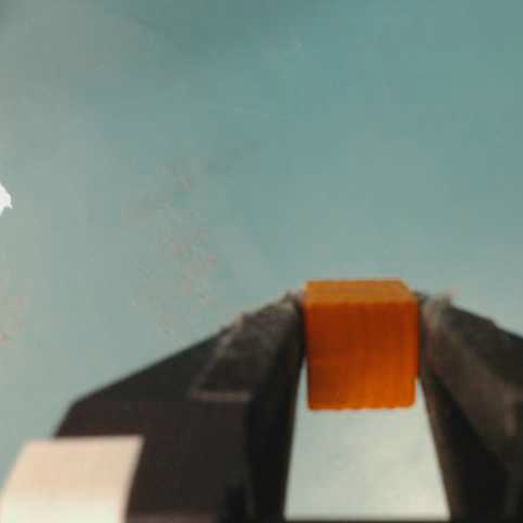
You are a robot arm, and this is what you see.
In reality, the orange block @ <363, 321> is 2.2 cm wide.
